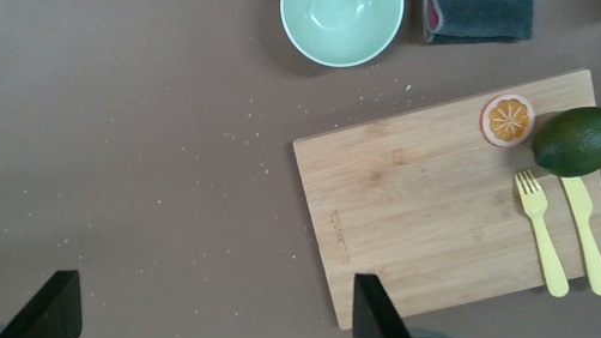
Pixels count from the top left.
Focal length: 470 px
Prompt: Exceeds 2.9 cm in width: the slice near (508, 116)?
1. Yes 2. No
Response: 1

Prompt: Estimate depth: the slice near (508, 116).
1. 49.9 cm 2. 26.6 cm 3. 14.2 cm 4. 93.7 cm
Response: 1

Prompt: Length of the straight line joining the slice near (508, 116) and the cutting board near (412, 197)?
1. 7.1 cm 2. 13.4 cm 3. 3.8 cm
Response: 2

